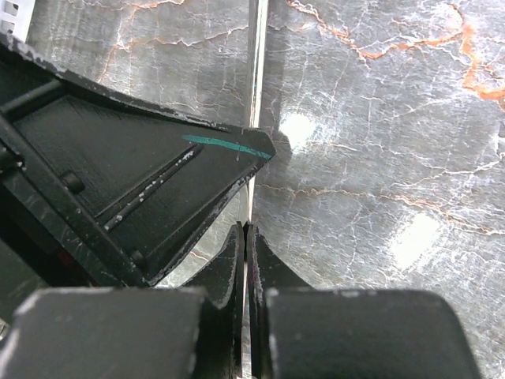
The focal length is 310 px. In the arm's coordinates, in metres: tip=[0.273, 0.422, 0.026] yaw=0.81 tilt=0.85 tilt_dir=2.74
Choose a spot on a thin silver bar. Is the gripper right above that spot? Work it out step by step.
Thin silver bar: pixel (262, 12)
Going straight down, the gripper lands at: (247, 233)
Error right in the image ≈ 0.005 m
Error up in the image ≈ 0.105 m
Image right, in the arm's axes = (cos(yaw), sin(yaw)) = (cos(0.81), sin(0.81)) = (0.689, 0.724)
Image up, in the arm's axes = (-sin(yaw), cos(yaw)) = (-0.724, 0.689)
Move = error right · image right + error up · image up = 0.005 · (0.689, 0.724) + 0.105 · (-0.724, 0.689) = (-0.073, 0.076) m
Target = tip + move = (0.273, 0.422) + (-0.073, 0.076) = (0.200, 0.498) m
Distance to move = √((-0.073)² + 0.076²) = 0.105 m
Lined up (within 0.02 m)? 0.105 ≥ 0.02, so no
